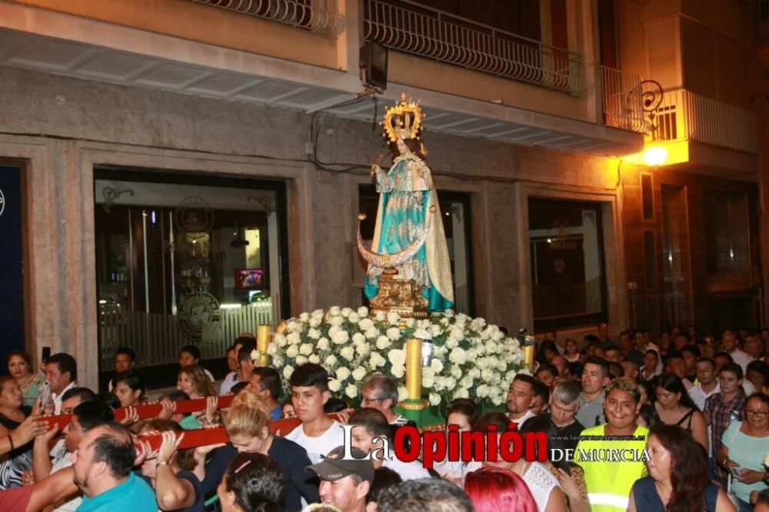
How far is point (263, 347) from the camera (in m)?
6.820
